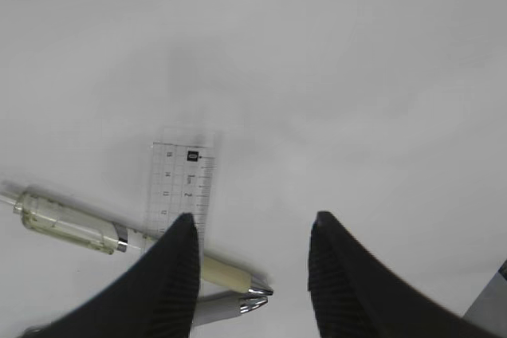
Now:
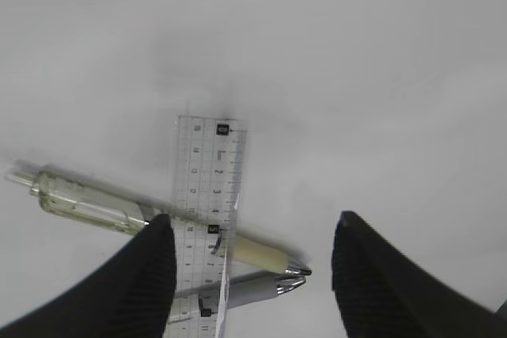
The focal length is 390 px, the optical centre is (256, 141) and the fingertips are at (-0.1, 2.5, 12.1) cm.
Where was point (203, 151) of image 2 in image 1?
[174, 176]
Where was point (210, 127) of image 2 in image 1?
[181, 153]
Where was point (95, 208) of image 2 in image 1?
[73, 227]
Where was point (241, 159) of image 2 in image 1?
[209, 183]
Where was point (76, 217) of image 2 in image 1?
[54, 234]
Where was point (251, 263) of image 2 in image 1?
[217, 283]
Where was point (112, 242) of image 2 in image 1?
[87, 261]
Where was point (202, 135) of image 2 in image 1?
[174, 161]
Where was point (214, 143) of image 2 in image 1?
[184, 169]
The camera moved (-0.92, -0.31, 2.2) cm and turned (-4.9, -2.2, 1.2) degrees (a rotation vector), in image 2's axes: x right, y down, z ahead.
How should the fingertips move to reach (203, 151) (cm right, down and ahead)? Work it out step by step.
Same point in image 1: (174, 176)
Lens distortion: small
Without the rotation = (174, 176) rotated by (4.9, 2.2, -1.2) degrees = (190, 144)
Shift in x = 190 - 203 = -13 px
Pixels from centre = 190 - 256 = -66 px
Depth = (focal length * move right - pixels from centre * move ahead) / shift = (390 * (-0.92) - (-66) * 2.2) / (-13) = (-358.8 - (-145.2)) / (-13) = -213.6 / (-13) = 16.4 cm
Right of the camera = (x - centre x) * depth / focal length = (203 - 256) * 16.4 / 390 = -2.2 cm
Down from the camera = (y - centre y) * depth / focal length = (151 - 141) * 16.4 / 390 = 0.4 cm
Offset = (right, down, depth) - fingertips = (-2.2, 0.4, 16.4) - (-0.1, 2.5, 12.1) = (-2.1, -2.1, 4.3) cm
Is that point where the fingertips would close? no
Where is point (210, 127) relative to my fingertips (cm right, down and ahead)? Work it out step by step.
Same point in image 1: (181, 153)
Lens distortion: small
Without the rotation = (181, 153) rotated by (4.9, 2.2, -1.2) degrees = (196, 121)
Shift in x = 196 - 210 = -14 px
Pixels from centre = 196 - 256 = -60 px
Depth = (focal length * move right - pixels from centre * move ahead) / shift = (390 * (-0.92) - (-60) * 2.2) / (-14) = (-358.8 - (-132)) / (-14) = -226.8 / (-14) = 16.2 cm
Right of the camera = (x - centre x) * depth / focal length = (210 - 256) * 16.2 / 390 = -1.9 cm
Down from the camera = (y - centre y) * depth / focal length = (127 - 141) * 16.2 / 390 = -0.6 cm
Offset = (right, down, depth) - fingertips = (-1.9, -0.6, 16.2) - (-0.1, 2.5, 12.1) = (-1.8, -3.1, 4.1) cm
Is that point where the fingertips would close? no
